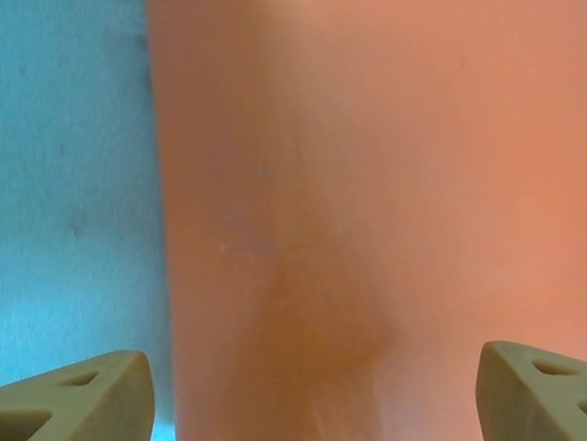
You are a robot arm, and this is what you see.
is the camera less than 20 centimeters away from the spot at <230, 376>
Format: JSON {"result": true}
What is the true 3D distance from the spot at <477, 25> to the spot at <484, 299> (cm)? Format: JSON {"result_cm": 6.2}
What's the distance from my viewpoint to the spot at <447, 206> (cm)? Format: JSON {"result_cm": 11.7}
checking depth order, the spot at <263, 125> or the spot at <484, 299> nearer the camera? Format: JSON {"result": "spot at <263, 125>"}
